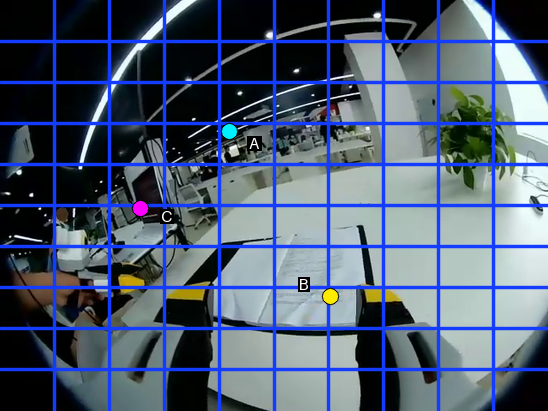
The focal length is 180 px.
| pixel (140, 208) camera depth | 0.67 m |
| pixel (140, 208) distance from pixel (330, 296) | 0.87 m |
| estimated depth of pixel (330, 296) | 0.28 m |
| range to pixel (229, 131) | 5.45 m |
